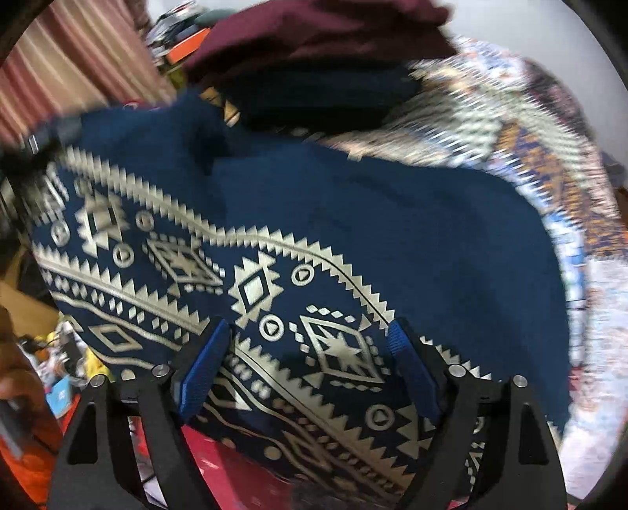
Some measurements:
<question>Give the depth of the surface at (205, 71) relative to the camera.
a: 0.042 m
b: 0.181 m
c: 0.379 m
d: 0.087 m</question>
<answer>b</answer>
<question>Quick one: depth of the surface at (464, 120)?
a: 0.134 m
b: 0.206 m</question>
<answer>b</answer>
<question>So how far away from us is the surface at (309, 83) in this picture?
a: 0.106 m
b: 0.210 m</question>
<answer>b</answer>
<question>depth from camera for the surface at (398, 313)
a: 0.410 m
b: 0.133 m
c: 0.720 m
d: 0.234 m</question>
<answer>b</answer>
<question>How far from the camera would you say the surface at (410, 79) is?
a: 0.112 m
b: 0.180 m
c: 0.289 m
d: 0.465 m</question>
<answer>b</answer>
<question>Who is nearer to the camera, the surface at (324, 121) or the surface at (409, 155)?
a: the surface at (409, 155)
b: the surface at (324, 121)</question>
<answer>a</answer>
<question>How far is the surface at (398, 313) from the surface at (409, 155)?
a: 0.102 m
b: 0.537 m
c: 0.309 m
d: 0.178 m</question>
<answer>d</answer>
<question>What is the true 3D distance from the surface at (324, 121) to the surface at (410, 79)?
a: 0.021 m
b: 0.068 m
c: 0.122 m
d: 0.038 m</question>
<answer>c</answer>
